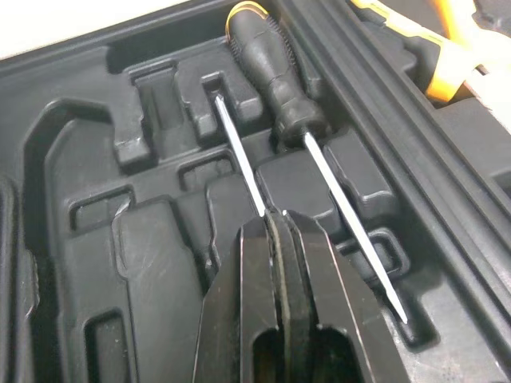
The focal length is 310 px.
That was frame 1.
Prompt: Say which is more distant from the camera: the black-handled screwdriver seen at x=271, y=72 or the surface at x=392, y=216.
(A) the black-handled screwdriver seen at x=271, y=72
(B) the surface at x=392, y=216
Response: (A) the black-handled screwdriver seen at x=271, y=72

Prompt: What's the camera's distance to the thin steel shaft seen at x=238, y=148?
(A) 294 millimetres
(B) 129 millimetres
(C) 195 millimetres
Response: (B) 129 millimetres

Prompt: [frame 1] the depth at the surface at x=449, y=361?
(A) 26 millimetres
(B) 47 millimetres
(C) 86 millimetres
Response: (C) 86 millimetres

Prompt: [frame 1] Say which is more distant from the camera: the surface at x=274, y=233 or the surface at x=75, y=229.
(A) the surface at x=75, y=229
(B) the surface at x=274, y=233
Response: (A) the surface at x=75, y=229

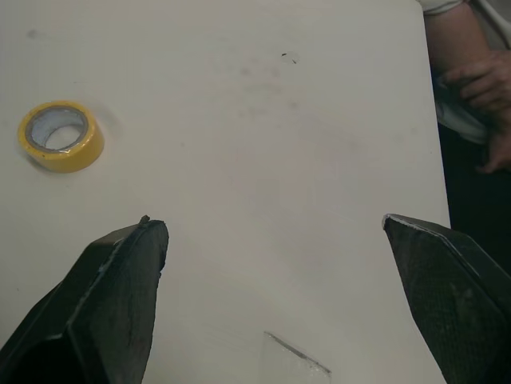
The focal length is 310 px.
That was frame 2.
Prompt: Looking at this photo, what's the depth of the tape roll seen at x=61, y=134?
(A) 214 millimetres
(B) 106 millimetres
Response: (A) 214 millimetres

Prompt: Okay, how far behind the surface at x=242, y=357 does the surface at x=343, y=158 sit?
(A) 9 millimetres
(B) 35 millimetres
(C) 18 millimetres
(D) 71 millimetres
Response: (D) 71 millimetres

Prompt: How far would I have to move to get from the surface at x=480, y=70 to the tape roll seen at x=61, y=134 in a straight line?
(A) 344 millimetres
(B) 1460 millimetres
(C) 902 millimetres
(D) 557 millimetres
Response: (D) 557 millimetres

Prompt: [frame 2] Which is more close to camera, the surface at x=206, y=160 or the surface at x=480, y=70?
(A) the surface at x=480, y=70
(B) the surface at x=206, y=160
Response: (B) the surface at x=206, y=160

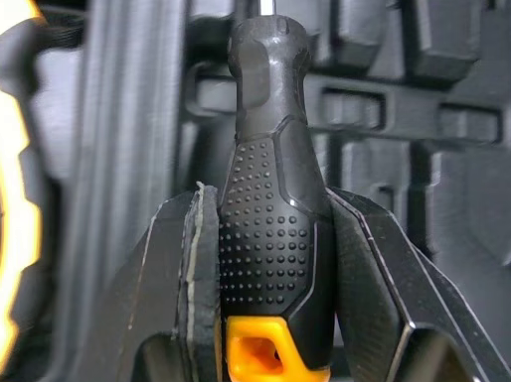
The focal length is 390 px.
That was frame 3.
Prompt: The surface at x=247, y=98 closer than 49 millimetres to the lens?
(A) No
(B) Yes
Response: (A) No

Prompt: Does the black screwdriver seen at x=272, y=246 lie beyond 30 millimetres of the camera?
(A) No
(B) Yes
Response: (B) Yes

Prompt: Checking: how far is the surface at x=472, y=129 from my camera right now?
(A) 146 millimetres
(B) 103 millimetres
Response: (A) 146 millimetres

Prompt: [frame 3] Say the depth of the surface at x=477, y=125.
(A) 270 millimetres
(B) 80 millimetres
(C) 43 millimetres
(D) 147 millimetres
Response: (D) 147 millimetres

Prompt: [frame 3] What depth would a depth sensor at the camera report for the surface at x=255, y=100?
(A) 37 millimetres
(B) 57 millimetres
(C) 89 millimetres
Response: (C) 89 millimetres

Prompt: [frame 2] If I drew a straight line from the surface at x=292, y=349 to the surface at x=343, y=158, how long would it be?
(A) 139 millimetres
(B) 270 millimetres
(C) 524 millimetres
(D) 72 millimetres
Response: (A) 139 millimetres

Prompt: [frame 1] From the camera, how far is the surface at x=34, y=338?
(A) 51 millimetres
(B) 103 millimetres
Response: (B) 103 millimetres

